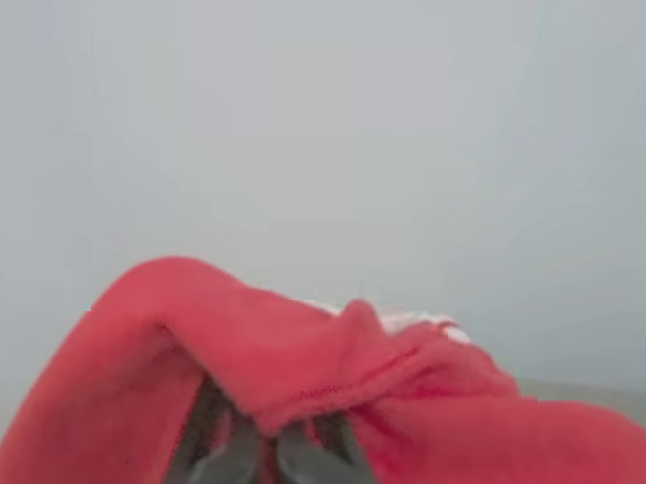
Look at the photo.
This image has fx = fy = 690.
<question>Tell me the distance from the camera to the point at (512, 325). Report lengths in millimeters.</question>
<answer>about 580 mm</answer>
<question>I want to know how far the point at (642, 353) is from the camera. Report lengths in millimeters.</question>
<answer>about 571 mm</answer>
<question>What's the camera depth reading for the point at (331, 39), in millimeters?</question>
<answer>about 494 mm</answer>
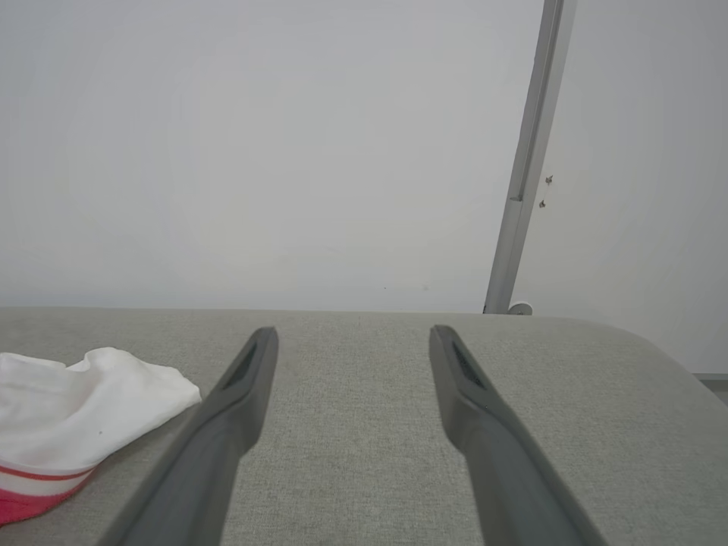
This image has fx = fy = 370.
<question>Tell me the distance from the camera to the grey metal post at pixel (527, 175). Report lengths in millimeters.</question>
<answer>about 604 mm</answer>
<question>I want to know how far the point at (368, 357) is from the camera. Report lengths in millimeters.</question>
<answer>about 361 mm</answer>
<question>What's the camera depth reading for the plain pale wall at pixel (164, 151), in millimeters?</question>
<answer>about 501 mm</answer>
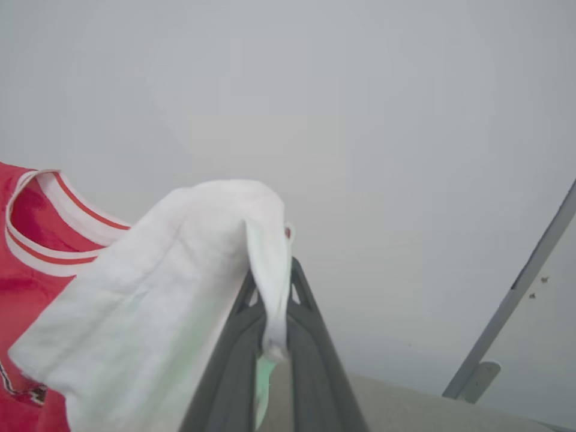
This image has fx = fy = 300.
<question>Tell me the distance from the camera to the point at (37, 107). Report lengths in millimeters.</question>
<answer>about 490 mm</answer>
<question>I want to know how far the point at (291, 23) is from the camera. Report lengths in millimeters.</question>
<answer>about 368 mm</answer>
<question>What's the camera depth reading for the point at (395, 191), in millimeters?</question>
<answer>about 446 mm</answer>
